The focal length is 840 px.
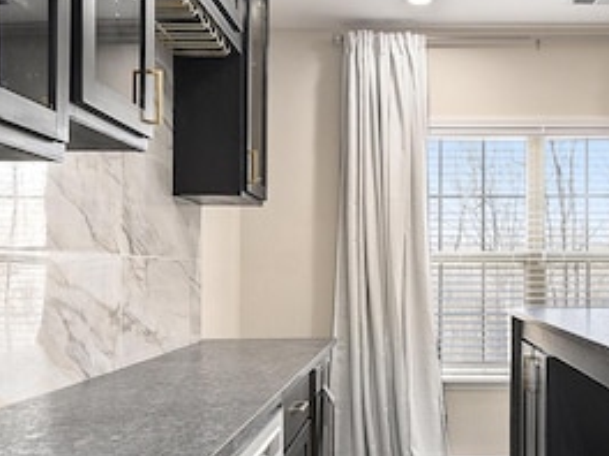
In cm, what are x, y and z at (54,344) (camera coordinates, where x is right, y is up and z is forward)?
(-64, -30, 223)

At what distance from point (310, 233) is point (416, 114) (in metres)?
0.90

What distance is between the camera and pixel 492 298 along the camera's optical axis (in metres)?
4.73

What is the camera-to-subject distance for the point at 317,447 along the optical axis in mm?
2999

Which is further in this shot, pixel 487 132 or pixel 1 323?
pixel 487 132

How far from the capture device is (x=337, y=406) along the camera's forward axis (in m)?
4.60

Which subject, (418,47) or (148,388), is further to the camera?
(418,47)

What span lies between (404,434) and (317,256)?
112 cm

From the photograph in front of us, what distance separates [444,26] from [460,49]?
0.51ft

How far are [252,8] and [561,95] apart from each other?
2030mm

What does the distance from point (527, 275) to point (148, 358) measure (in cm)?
251

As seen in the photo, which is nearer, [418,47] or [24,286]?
[24,286]

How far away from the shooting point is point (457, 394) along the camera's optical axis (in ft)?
15.3

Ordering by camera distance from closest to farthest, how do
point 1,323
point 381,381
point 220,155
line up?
point 1,323, point 220,155, point 381,381

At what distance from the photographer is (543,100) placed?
4663 millimetres

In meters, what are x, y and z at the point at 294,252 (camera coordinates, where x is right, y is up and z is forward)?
(-0.05, -0.14, 4.81)

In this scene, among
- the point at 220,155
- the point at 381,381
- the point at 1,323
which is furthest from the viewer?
the point at 381,381

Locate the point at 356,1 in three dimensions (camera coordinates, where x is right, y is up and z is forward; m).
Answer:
(0.28, 1.15, 4.36)

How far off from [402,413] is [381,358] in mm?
321

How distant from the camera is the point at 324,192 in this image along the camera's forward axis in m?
4.80

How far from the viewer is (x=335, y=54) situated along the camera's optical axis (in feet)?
15.9

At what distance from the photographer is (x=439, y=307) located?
476 cm

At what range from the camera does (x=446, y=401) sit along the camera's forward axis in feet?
15.3
